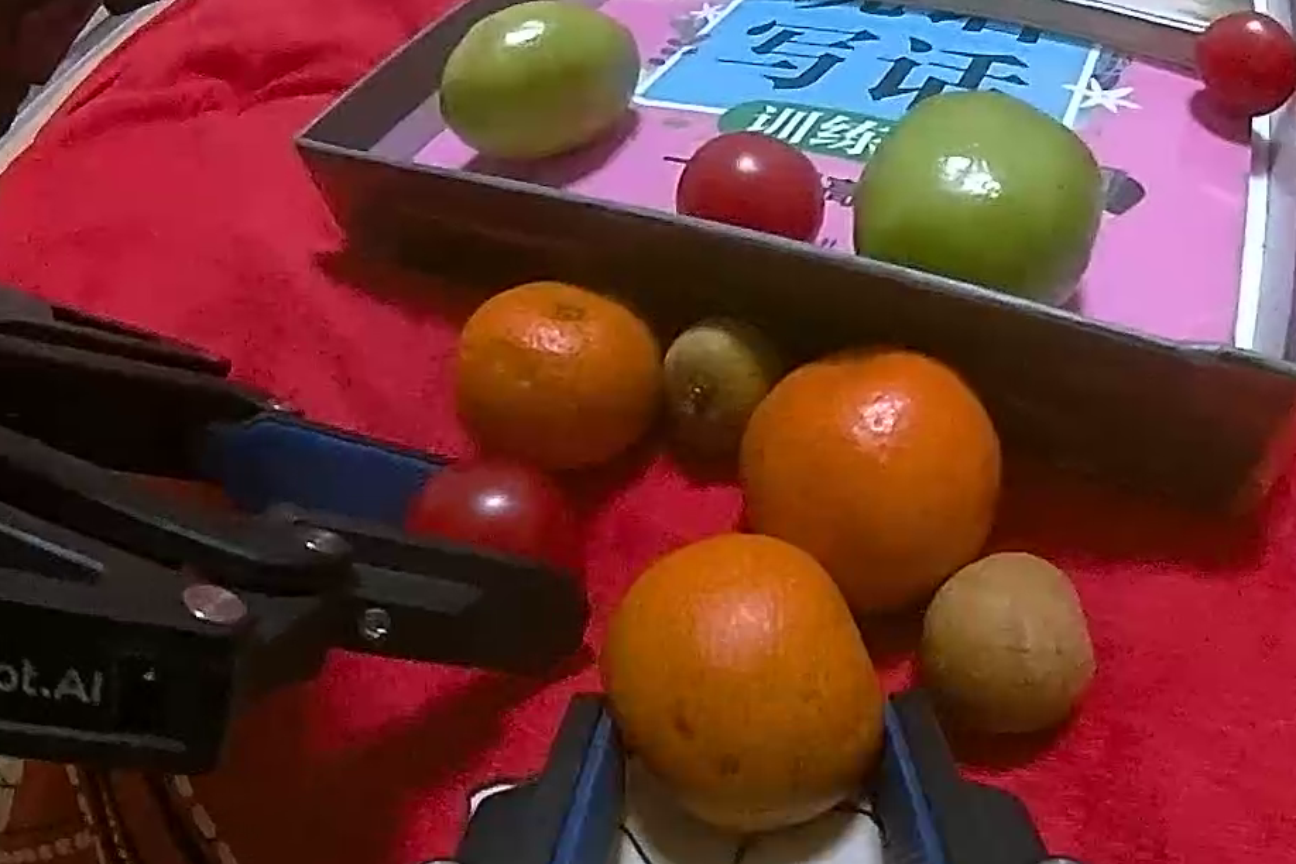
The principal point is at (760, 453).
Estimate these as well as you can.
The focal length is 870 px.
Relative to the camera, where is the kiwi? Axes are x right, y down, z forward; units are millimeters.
(35, 21, 116)
